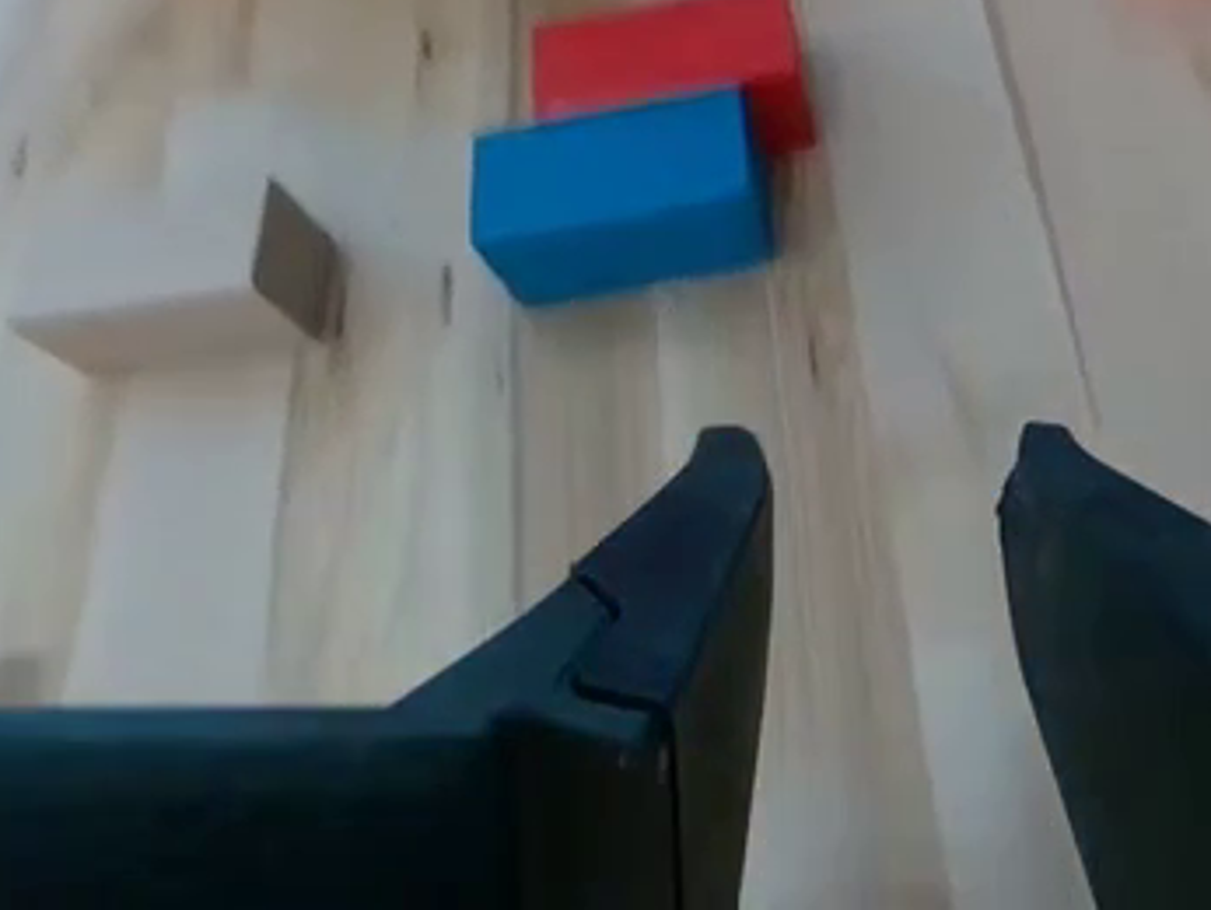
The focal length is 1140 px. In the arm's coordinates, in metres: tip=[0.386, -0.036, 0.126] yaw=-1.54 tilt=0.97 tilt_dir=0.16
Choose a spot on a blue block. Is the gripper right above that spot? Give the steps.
Blue block: at (621, 194)
Where the gripper would land: (956, 757)
Gap right in the picture ≈ -0.057 m
Gap up in the picture ≈ 0.105 m
Picture right, in the arm's axes = (cos(yaw), sin(yaw)) = (cos(-1.54), sin(-1.54)) = (0.031, -1.000)
Picture up, in the arm's axes = (-sin(yaw), cos(yaw)) = (1.000, 0.031)
Move = gap right × picture right + gap up × picture up = -0.057 × (0.031, -1.000) + 0.105 × (1.000, 0.031) = (0.103, 0.060) m
Target = tip + move = (0.386, -0.036) + (0.103, 0.060) = (0.489, 0.024) m
Length of the move = √(0.103² + 0.060²) = 0.119 m
Lined up (within 0.02 m)? 0.119 ≥ 0.02, so no
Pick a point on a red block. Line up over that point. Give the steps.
Red block: at (666, 47)
Where the gripper would land: (956, 757)
Gap right in the picture ≈ -0.048 m
Gap up in the picture ≈ 0.143 m
Picture right, in the arm's axes = (cos(yaw), sin(yaw)) = (cos(-1.54), sin(-1.54)) = (0.031, -1.000)
Picture up, in the arm's axes = (-sin(yaw), cos(yaw)) = (1.000, 0.031)
Move = gap right × picture right + gap up × picture up = -0.048 × (0.031, -1.000) + 0.143 × (1.000, 0.031) = (0.142, 0.052) m
Target = tip + move = (0.386, -0.036) + (0.142, 0.052) = (0.528, 0.016) m
Length of the move = √(0.142² + 0.052²) = 0.151 m
Lined up already (within 0.02 m)? 0.151 ≥ 0.02, so no
